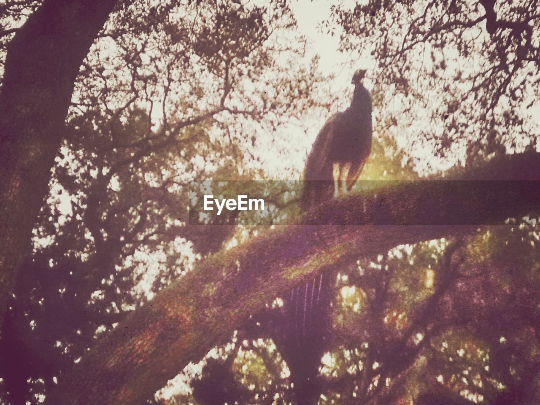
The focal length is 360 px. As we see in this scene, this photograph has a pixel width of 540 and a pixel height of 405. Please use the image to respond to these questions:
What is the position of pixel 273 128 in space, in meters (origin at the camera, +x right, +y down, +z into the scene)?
(0.09, -2.15, 10.44)

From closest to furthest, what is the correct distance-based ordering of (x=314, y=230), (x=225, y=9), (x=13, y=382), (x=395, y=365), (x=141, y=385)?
(x=141, y=385) < (x=314, y=230) < (x=225, y=9) < (x=13, y=382) < (x=395, y=365)

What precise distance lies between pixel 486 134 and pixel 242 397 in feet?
39.4

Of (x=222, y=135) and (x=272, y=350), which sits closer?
(x=222, y=135)

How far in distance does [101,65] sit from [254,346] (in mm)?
10505

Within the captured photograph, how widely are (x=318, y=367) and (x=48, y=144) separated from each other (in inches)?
417

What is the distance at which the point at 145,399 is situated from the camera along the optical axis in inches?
145

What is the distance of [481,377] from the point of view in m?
12.8

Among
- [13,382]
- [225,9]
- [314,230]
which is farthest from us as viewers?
[13,382]

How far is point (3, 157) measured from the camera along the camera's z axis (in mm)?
3746

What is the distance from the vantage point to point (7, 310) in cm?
979

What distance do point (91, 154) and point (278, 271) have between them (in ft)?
28.0

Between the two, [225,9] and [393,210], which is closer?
[393,210]

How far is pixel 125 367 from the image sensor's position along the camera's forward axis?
3389mm

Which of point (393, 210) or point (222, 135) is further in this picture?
point (222, 135)

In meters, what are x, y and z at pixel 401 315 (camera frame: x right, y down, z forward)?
(4.77, 4.10, 13.13)

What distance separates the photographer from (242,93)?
10.2 m

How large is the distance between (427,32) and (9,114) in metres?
7.95

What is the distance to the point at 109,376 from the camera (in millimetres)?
3365

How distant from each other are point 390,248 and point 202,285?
2220 mm

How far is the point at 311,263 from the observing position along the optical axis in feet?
13.0

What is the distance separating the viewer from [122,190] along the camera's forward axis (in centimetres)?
1093

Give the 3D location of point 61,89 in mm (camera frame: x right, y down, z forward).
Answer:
(-2419, -1311, 4203)
